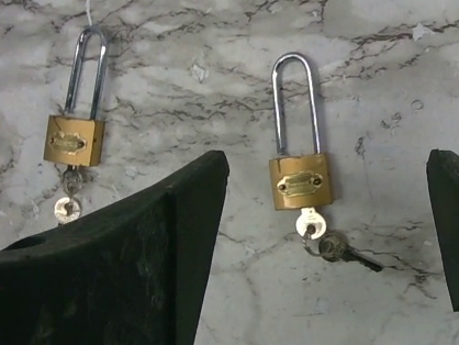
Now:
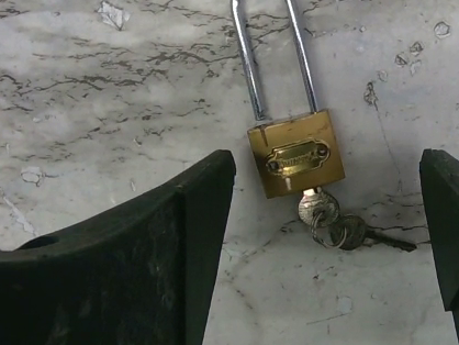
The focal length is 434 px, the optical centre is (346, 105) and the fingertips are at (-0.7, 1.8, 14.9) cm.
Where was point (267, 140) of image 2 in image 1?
[280, 168]
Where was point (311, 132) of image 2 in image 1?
[311, 167]
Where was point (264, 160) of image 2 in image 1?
[276, 183]
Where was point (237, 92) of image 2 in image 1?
[268, 133]
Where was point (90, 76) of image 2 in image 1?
[178, 110]
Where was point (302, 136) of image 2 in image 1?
[304, 169]
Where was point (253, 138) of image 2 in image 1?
[271, 166]
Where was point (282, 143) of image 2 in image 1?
[290, 172]
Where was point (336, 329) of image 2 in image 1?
[314, 324]
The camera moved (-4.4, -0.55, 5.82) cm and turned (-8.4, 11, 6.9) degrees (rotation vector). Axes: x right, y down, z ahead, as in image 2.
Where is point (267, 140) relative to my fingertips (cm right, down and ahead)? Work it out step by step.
In image 1: (280, 168)
Lens distortion: small
Corrected for the turn = (280, 168) rotated by (8.4, -11, -6.9) degrees = (197, 118)
Disparity in x = 197 − 267 = -70 px
Pixels from centre = 197 − 346 = -149 px
Depth = (focal length × move right − pixels from centre × move ahead) ÷ disparity = (434 × (-4.4) − (-149) × 5.82) ÷ (-70) = (-1909.6 − (-867.18)) ÷ (-70) = -1042.42 ÷ (-70) = 14.9 cm
Right of the camera = (x − centre x) × depth ÷ focal length = (267 − 346) × 14.9 ÷ 434 = -2.7 cm
Down from the camera = (y − centre y) × depth ÷ focal length = (140 − 105) × 14.9 ÷ 434 = 1.2 cm
Offset = (right, down, depth) − fingertips = (-2.7, 1.2, 14.9) − (-0.7, 1.8, 14.9) = (-2.0, -0.6, 0.0) cm
Between the fingers? maybe
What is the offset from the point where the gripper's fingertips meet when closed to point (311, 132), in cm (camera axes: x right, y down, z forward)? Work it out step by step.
In image 1: (311, 167)
Lens distortion: small
Corrected for the turn = (311, 167) rotated by (8.4, -11, -6.9) degrees = (230, 113)
Disparity in x = 230 − 311 = -81 px
Pixels from centre = 230 − 346 = -116 px
Depth = (focal length × move right − pixels from centre × move ahead) ÷ disparity = (434 × (-4.4) − (-116) × 5.82) ÷ (-81) = (-1909.6 − (-675.12)) ÷ (-81) = -1234.48 ÷ (-81) = 15.2 cm
Right of the camera = (x − centre x) × depth ÷ focal length = (311 − 346) × 15.2 ÷ 434 = -1.2 cm
Down from the camera = (y − centre y) × depth ÷ focal length = (132 − 105) × 15.2 ÷ 434 = 0.9 cm
Offset = (right, down, depth) − fingertips = (-1.2, 0.9, 15.2) − (-0.7, 1.8, 14.9) = (-0.5, -0.9, 0.3) cm
Between the fingers? maybe
